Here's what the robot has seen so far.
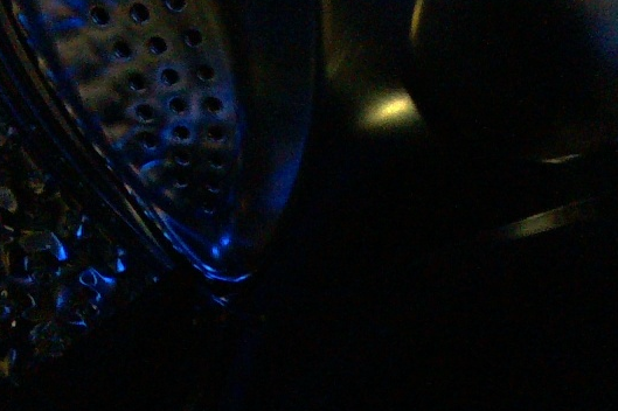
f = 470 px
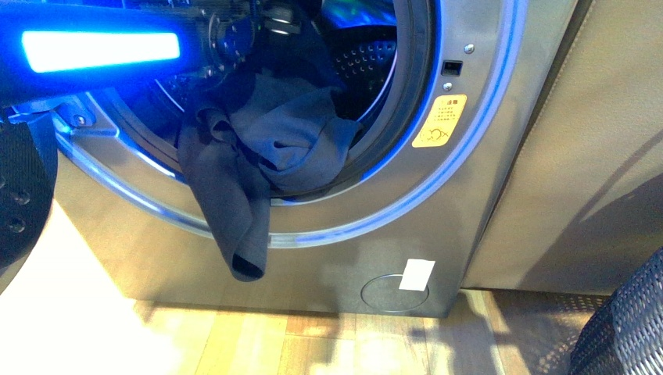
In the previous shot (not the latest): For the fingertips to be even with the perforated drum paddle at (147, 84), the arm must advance 16 cm.
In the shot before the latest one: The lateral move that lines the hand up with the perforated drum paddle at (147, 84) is 10 cm left.
